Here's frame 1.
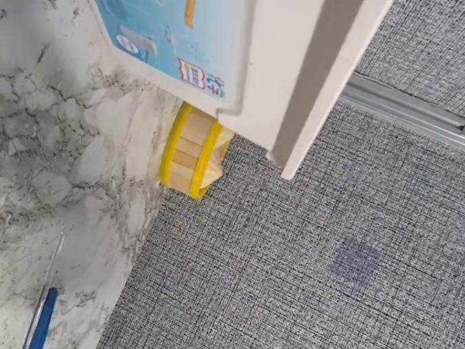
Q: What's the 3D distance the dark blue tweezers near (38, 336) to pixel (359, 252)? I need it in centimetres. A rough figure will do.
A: About 61 centimeters
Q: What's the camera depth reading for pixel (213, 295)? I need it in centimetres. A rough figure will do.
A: About 85 centimeters
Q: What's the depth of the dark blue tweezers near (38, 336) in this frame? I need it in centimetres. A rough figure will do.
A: About 43 centimeters
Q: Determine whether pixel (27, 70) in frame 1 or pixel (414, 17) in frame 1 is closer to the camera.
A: Pixel (27, 70) in frame 1
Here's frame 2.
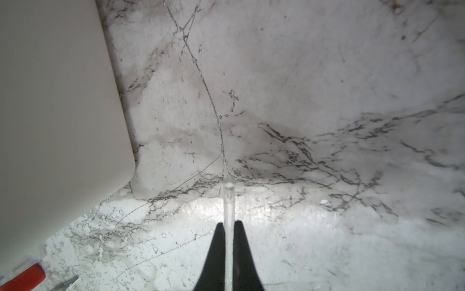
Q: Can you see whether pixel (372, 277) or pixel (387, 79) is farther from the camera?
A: Pixel (372, 277)
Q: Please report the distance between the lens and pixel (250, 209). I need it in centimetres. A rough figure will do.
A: About 13 centimeters
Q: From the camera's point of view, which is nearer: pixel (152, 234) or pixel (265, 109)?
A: Pixel (265, 109)
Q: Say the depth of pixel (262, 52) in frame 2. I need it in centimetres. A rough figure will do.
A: About 10 centimeters
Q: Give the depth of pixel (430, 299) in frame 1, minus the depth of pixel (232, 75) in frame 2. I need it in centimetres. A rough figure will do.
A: 75 centimeters
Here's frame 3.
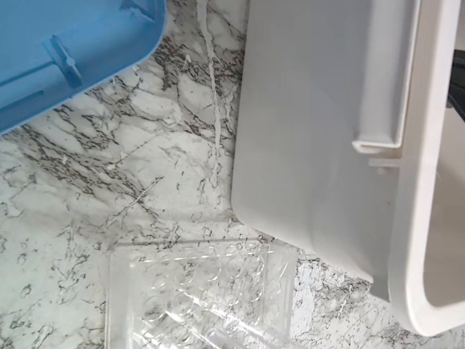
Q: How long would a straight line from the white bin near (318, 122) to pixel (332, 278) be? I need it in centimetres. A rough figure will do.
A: About 22 centimeters
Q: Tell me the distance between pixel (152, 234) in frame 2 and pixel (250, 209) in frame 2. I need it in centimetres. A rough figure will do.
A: About 11 centimeters
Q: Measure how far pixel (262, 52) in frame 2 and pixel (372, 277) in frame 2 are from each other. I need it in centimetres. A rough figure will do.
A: About 16 centimeters
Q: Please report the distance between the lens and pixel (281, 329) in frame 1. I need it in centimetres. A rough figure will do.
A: About 84 centimeters
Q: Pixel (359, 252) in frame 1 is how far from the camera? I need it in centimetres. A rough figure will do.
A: About 88 centimeters
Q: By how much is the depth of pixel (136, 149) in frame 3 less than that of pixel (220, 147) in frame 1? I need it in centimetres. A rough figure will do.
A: 51 centimeters
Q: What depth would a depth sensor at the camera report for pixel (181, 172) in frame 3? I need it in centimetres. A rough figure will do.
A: About 26 centimeters
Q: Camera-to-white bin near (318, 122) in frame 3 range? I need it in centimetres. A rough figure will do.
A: About 19 centimeters
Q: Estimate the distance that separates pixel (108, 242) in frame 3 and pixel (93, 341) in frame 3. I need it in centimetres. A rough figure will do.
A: About 6 centimeters
